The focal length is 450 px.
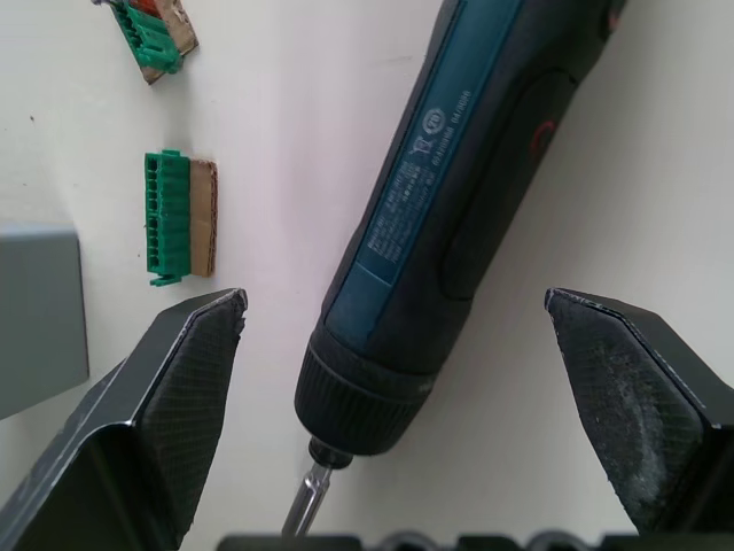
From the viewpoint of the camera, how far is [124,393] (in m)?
0.062

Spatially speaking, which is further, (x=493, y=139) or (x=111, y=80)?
(x=111, y=80)

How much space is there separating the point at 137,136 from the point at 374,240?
119mm

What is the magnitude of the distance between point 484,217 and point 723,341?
0.067 meters

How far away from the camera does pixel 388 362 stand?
11.9cm

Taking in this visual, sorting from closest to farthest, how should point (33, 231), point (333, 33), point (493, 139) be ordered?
point (493, 139), point (333, 33), point (33, 231)

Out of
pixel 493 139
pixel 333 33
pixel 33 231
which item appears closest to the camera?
pixel 493 139

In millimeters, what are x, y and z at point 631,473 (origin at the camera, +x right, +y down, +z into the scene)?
(43, 33, 72)

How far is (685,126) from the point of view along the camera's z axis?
10.5cm

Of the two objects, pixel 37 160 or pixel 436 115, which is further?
pixel 37 160

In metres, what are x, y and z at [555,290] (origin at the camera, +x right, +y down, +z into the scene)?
(0.044, 0.004, 0.104)

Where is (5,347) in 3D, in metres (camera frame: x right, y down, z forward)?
(-0.146, 0.030, 0.179)

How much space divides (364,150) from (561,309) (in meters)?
0.076

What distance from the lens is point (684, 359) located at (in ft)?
0.220

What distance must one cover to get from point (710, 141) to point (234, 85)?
0.141 metres

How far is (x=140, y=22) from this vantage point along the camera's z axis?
154mm

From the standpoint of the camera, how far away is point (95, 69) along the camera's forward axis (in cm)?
17.7

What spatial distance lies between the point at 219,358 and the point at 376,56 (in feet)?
0.325

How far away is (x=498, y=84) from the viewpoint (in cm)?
9.7

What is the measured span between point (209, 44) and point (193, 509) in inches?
5.80

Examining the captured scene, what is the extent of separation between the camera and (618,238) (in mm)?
113

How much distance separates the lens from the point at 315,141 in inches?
5.77

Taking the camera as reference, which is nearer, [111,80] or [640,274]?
[640,274]
